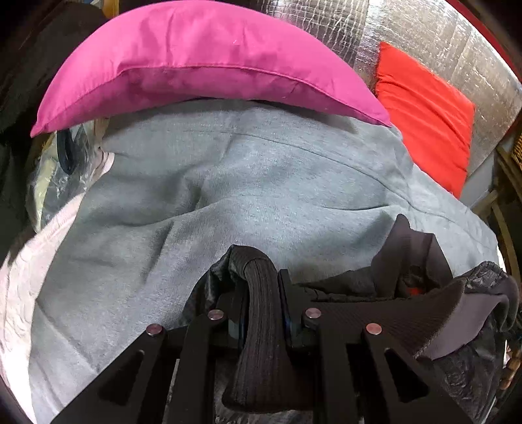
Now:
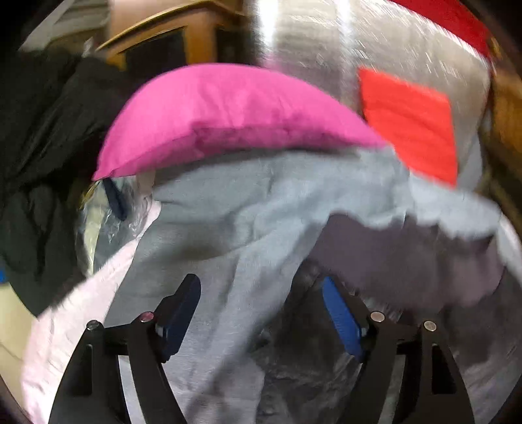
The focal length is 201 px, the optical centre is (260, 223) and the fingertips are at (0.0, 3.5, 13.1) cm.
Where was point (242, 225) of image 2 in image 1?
[187, 188]
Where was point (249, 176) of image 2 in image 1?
[206, 130]
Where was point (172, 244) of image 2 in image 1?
[114, 202]
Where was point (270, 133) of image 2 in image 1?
[226, 77]
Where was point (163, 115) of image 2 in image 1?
[97, 58]
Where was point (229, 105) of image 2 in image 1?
[171, 40]
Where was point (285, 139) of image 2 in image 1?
[249, 87]
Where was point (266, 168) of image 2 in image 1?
[228, 122]
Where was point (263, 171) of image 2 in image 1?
[223, 125]
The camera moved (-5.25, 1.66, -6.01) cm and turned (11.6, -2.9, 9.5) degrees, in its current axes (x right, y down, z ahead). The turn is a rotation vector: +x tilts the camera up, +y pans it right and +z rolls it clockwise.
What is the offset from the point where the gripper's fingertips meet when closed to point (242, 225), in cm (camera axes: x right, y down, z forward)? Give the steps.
In image 1: (187, 188)
Lens distortion: too large to triangulate
Depth by eye: about 30.3 cm
Right of the camera = (x - centre x) * depth / focal length = (242 - 260) * 30.3 / 201 = -2.7 cm
Down from the camera = (y - centre y) * depth / focal length = (225 - 223) * 30.3 / 201 = 0.3 cm
From the fingertips = (right, down, depth) - fingertips = (-2.7, 0.3, 30.3) - (0.0, 3.5, 13.1) = (-2.7, -3.2, 17.2) cm
Would the fingertips close on that exact spot? no
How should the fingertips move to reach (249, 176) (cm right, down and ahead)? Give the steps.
In image 1: (206, 130)
Lens distortion: too large to triangulate
Depth by eye: about 30.3 cm
Right of the camera = (x - centre x) * depth / focal length = (249 - 260) * 30.3 / 201 = -1.7 cm
Down from the camera = (y - centre y) * depth / focal length = (176 - 223) * 30.3 / 201 = -7.1 cm
From the fingertips = (right, down, depth) - fingertips = (-1.7, -7.1, 30.3) - (0.0, 3.5, 13.1) = (-1.7, -10.6, 17.2) cm
Would the fingertips close on that exact spot? no
